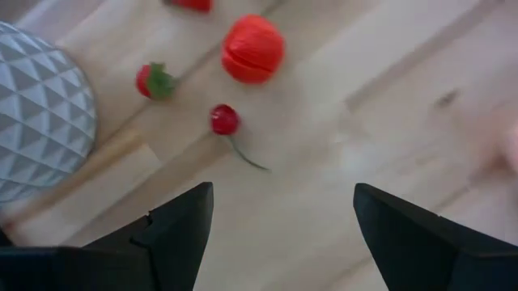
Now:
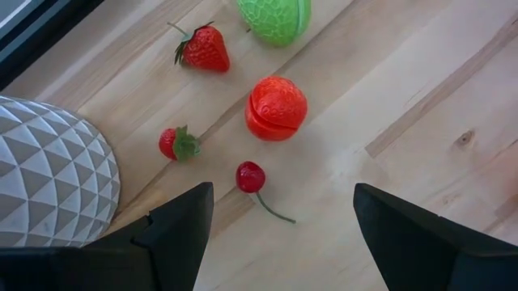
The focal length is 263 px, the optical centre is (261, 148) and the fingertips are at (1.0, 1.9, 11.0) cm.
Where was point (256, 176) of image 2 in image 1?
[230, 119]
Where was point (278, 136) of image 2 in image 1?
[253, 77]
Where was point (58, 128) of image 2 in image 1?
[29, 51]
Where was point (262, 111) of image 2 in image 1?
[237, 47]
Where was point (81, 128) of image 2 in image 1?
[55, 57]
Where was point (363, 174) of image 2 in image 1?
[341, 128]
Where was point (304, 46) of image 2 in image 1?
out of view
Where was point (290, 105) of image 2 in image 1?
[266, 44]
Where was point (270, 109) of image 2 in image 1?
[245, 46]
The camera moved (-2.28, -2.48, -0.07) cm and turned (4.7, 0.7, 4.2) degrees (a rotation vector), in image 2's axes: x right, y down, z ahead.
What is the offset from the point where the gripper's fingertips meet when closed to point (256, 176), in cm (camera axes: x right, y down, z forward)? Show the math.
Match in image 1: (230, 119)
Lens distortion: small
Corrected for the turn = (230, 119) rotated by (-4.7, -0.7, -4.2) degrees = (226, 143)
Parallax in y = 143 − 176 = -33 px
Pixels from centre = 143 − 148 = -5 px
Depth = (focal length × move down − pixels from centre × move ahead) ÷ parallax = (263 × (-2.48) − (-5) × (-0.07)) ÷ (-33) = (-652.24 − 0.35) ÷ (-33) = -652.59 ÷ (-33) = 19.8 cm
Right of the camera = (x − centre x) × depth ÷ focal length = (256 − 261) × 19.8 ÷ 263 = -0.4 cm
Down from the camera = (y − centre y) × depth ÷ focal length = (176 − 148) × 19.8 ÷ 263 = 2.1 cm
Offset = (right, down, depth) − fingertips = (-0.4, 2.1, 19.8) − (1.0, 1.9, 11.0) = (-1.4, 0.2, 8.8) cm
Between the fingers? no
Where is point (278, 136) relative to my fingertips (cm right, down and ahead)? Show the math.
Match in image 1: (253, 77)
Lens distortion: small
Corrected for the turn = (253, 77) rotated by (-4.7, -0.7, -4.2) degrees = (246, 101)
Parallax in y = 101 − 136 = -35 px
Pixels from centre = 101 − 148 = -47 px
Depth = (focal length × move down − pixels from centre × move ahead) ÷ parallax = (263 × (-2.48) − (-47) × (-0.07)) ÷ (-35) = (-652.24 − 3.29) ÷ (-35) = -655.53 ÷ (-35) = 18.7 cm
Right of the camera = (x − centre x) × depth ÷ focal length = (278 − 261) × 18.7 ÷ 263 = 1.2 cm
Down from the camera = (y − centre y) × depth ÷ focal length = (136 − 148) × 18.7 ÷ 263 = -0.9 cm
Offset = (right, down, depth) − fingertips = (1.2, -0.9, 18.7) − (1.0, 1.9, 11.0) = (0.2, -2.8, 7.7) cm
Between the fingers? no
